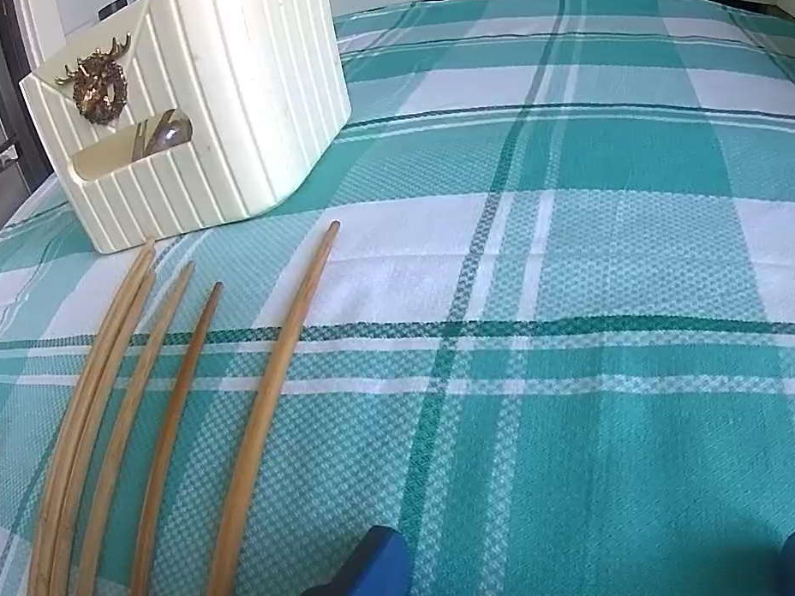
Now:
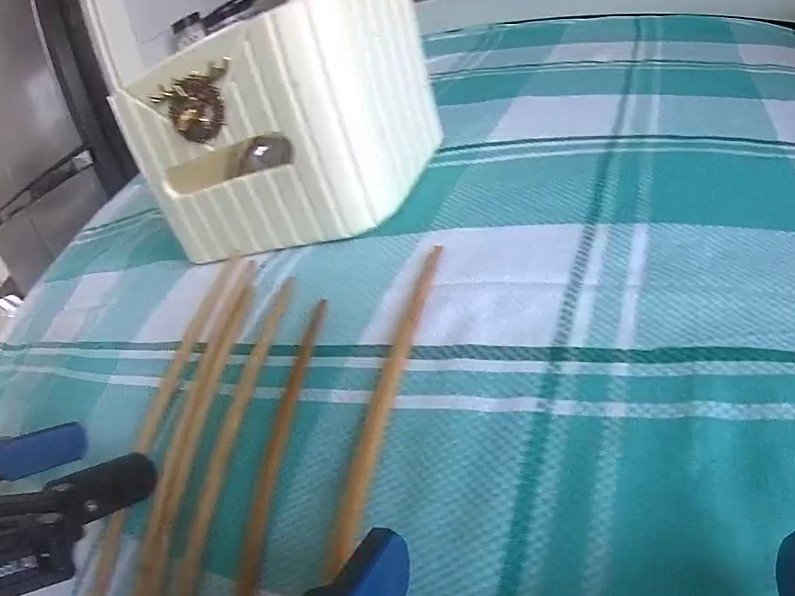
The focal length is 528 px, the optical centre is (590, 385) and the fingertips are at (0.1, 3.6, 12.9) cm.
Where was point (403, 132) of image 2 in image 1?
[309, 106]
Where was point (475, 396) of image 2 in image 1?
[365, 378]
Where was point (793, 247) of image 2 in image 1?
[713, 212]
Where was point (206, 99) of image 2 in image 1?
[109, 78]
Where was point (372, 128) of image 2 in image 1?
[275, 103]
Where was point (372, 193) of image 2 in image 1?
[272, 170]
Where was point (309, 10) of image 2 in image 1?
out of view
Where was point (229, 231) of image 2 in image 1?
[132, 217]
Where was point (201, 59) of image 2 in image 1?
[105, 36]
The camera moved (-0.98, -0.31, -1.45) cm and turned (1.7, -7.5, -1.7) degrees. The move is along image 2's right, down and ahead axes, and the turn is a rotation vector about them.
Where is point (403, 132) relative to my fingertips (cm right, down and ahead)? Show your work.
Match in image 1: (309, 106)
Lens distortion: too large to triangulate
Depth by eye: about 24.4 cm
Right of the camera: about -9.9 cm
Down from the camera: about -13.5 cm
Offset = (right, down, depth) - fingertips = (-9.9, -13.5, 24.4) - (0.1, 3.6, 12.9) = (-10.0, -17.1, 11.5) cm
Would closing now pinch that exact spot? no
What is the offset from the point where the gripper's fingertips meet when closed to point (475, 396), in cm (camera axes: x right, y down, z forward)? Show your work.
Match in image 1: (365, 378)
Lens distortion: too large to triangulate
Depth by eye: about 16.8 cm
Right of the camera = (x - centre x) * depth / focal length = (475 - 590) * 16.8 / 528 = -3.7 cm
Down from the camera = (y - centre y) * depth / focal length = (396 - 385) * 16.8 / 528 = 0.4 cm
Offset = (right, down, depth) - fingertips = (-3.7, 0.4, 16.8) - (0.1, 3.6, 12.9) = (-3.8, -3.2, 3.9) cm
Would closing now pinch that exact spot? no
